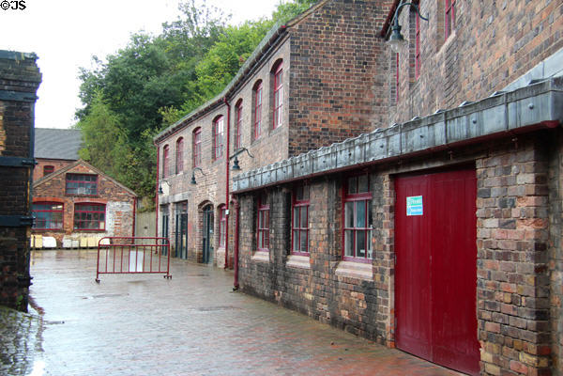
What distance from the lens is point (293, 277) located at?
11016 mm

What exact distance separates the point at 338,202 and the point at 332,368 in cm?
350

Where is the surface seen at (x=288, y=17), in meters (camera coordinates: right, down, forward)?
(0.40, -9.66, 31.72)

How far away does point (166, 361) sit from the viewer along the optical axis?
276 inches

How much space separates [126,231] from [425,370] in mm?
35209

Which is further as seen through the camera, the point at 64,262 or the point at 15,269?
the point at 64,262

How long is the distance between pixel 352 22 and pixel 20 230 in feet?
30.3

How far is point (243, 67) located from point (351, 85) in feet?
16.6

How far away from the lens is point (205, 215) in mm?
24922

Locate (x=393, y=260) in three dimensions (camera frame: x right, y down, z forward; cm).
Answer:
(156, 101, 778)

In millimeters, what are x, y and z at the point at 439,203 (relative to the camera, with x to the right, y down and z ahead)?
(1952, 191, 6906)

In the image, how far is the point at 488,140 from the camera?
5.72 meters

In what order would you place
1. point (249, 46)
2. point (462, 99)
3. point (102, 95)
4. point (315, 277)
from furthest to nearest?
point (102, 95) → point (249, 46) → point (315, 277) → point (462, 99)

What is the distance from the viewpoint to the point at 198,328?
9.30 metres

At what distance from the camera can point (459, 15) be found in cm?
878

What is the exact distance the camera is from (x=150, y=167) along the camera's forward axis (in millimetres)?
45719

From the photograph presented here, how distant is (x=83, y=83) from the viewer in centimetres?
5041

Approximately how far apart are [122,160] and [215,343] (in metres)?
39.9

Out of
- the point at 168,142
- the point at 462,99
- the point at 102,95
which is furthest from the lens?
the point at 102,95

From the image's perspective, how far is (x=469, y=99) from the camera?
8.10m

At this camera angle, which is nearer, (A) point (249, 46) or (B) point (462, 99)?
(B) point (462, 99)

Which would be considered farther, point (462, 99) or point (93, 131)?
point (93, 131)

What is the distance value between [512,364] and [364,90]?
984 centimetres
